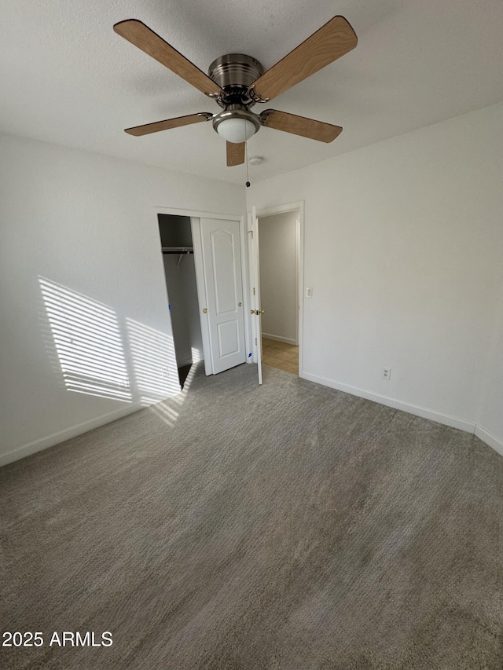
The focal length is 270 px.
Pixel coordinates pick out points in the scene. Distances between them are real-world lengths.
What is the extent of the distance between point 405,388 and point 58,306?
3307mm

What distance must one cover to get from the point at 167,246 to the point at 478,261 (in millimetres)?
3539

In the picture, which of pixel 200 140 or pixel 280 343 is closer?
pixel 200 140

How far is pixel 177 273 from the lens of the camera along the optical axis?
3988mm

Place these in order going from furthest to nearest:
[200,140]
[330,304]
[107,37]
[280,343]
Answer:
[280,343] > [330,304] > [200,140] > [107,37]

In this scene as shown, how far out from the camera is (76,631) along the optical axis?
1183mm

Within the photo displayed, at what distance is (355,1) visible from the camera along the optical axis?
1.08 metres

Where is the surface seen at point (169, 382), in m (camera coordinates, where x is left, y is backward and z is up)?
(0.98, -3.23, -0.57)

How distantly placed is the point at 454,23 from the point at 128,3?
1398mm

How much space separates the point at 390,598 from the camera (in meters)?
1.25

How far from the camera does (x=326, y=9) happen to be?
1111 millimetres

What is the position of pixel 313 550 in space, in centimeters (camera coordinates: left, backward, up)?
(-34, -147, -118)

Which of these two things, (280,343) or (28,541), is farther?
(280,343)

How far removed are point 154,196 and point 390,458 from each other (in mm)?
3260

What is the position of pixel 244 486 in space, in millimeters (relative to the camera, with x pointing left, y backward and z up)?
(47, -1908, -1075)

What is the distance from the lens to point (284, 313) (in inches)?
197

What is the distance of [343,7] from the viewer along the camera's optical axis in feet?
3.63

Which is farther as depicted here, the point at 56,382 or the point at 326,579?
the point at 56,382

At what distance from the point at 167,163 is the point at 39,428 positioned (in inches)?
109

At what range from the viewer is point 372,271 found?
106 inches

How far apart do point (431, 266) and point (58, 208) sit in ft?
10.5

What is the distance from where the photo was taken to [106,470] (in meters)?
2.11

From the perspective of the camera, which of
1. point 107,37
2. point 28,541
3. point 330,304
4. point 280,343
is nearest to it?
point 107,37
